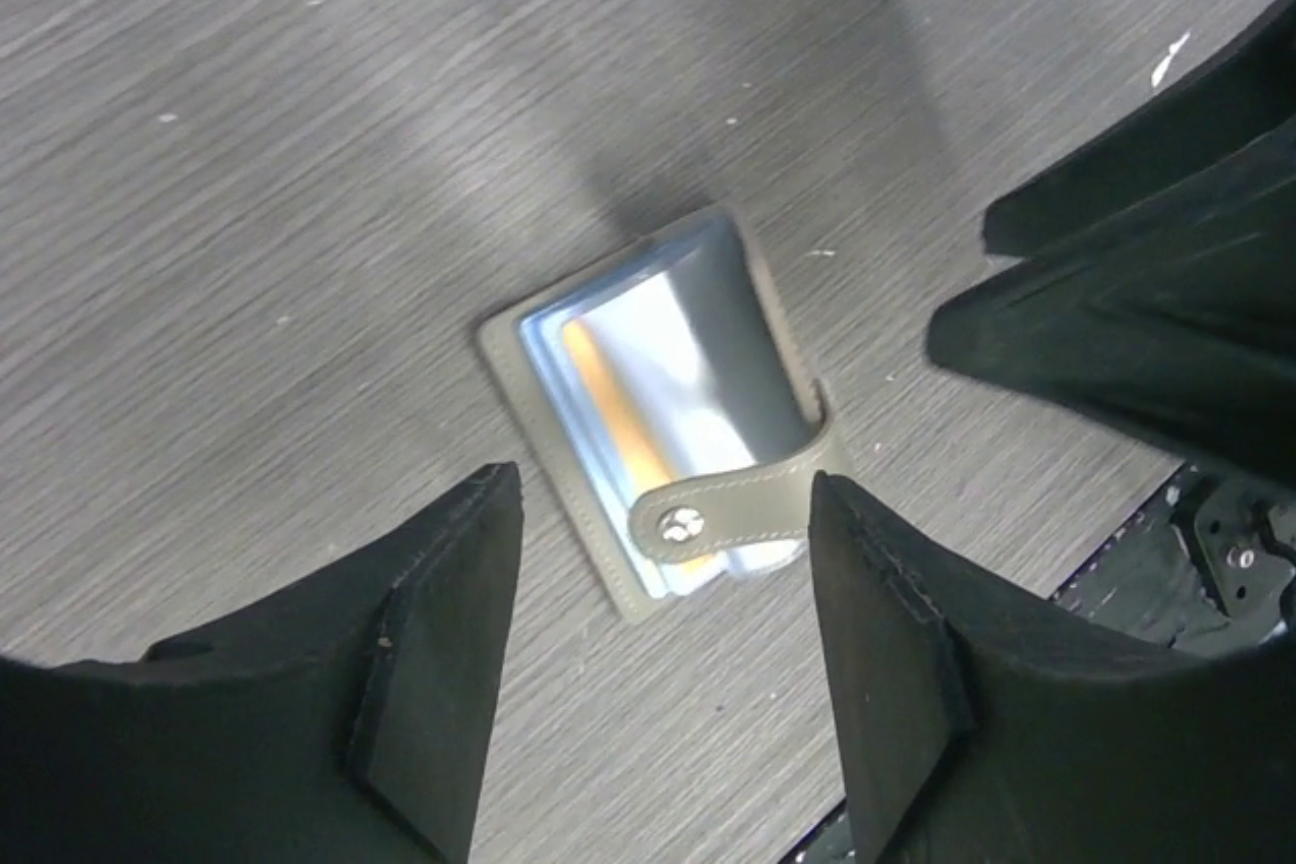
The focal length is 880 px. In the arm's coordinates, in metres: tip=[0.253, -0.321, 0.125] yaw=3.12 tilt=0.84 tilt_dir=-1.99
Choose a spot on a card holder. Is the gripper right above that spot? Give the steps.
Card holder: at (670, 407)
Spot straight below the gripper: (511, 401)
Error right in the picture ≈ 0.044 m
Error up in the picture ≈ -0.003 m
Picture right, in the arm's axes = (cos(yaw), sin(yaw)) = (cos(3.12), sin(3.12)) = (-1.000, 0.022)
Picture up, in the arm's axes = (-sin(yaw), cos(yaw)) = (-0.022, -1.000)
Move = error right × picture right + error up × picture up = 0.044 × (-1.000, 0.022) + (-0.003) × (-0.022, -1.000) = (-0.044, 0.004) m
New position = tip + move = (0.253, -0.321) + (-0.044, 0.004) = (0.209, -0.317) m
Length of the move = √((-0.044)² + 0.004²) = 0.044 m
Lined up (within 0.02 m)? 0.044 ≥ 0.02, so no
